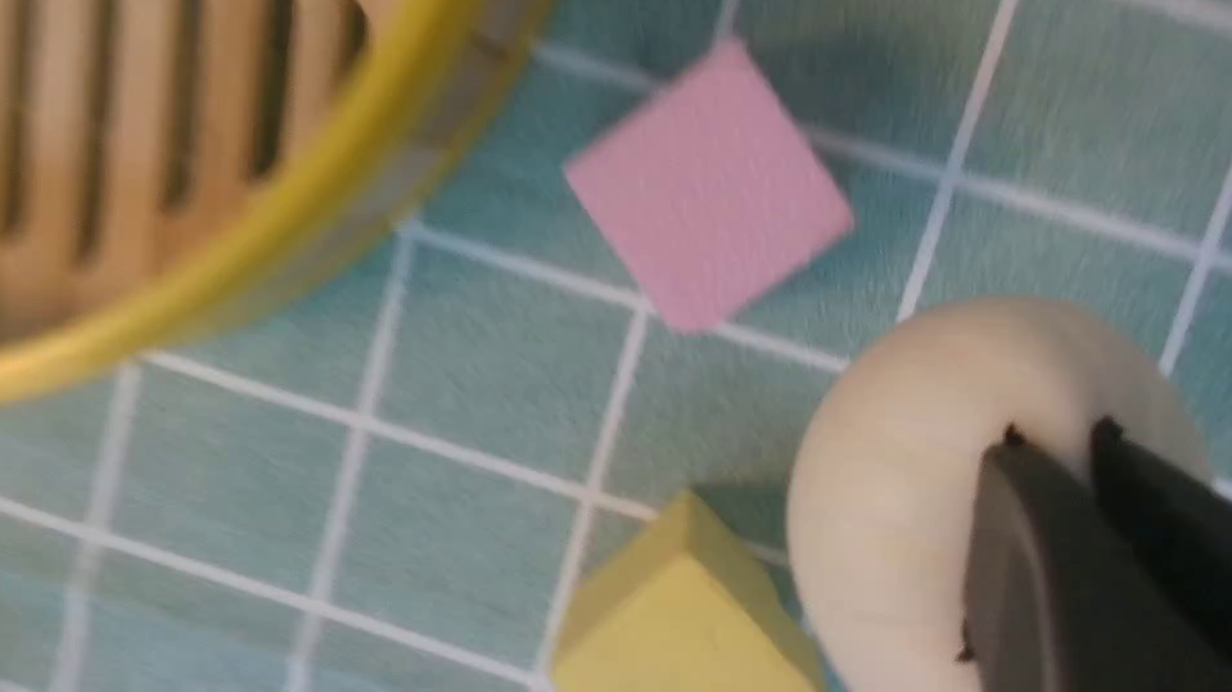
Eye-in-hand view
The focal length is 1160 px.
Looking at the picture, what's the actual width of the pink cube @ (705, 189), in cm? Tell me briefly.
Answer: Somewhere near 3.5 cm.
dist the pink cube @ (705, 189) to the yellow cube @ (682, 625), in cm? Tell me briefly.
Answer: Estimated: 7.4 cm.
